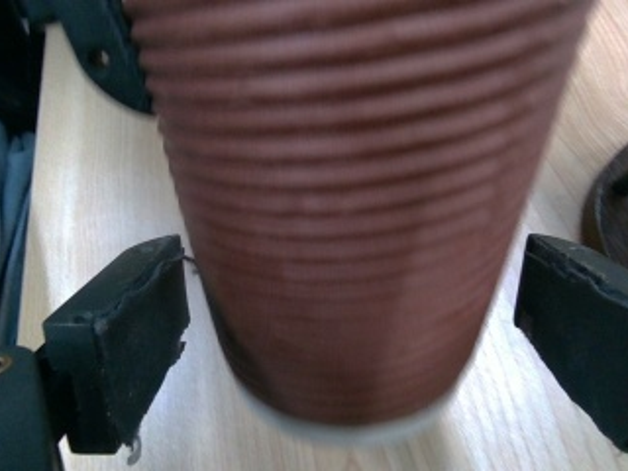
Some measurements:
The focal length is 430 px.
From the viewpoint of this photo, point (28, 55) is 0.30 m away.
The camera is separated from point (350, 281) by 0.07 m.
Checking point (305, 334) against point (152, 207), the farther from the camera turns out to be point (152, 207).
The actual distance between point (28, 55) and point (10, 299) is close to 0.20 m.
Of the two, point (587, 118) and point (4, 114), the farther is point (4, 114).
